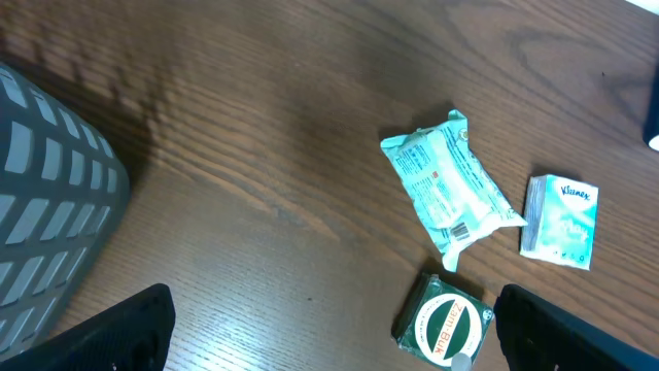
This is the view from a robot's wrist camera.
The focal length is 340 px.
- If a marble started at the Kleenex pack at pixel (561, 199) and rolled straight toward the left edge of the photo, would it cross the photo's centre line?
- Yes
- Starting from the middle of the photo, should the arm slide right or left to touch the dark green Zam-Buk tin at pixel (445, 318)?
- Right
- In a horizontally flipped print of this photo, which half, left or right, should you tell a friend to check for the pale green wipes packet at pixel (463, 209)?
- Left
- To approach the printed barcode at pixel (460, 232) from the side facing the Kleenex pack, do I come in from the right or left, in the camera view?
- Right
- If the grey basket at pixel (65, 191) had to be moved to sit on the centre marker, should it go left or right?
- Right
- If the image were rotated by four quarter turns, would the grey basket at pixel (65, 191) sit on the right or left?
- Left
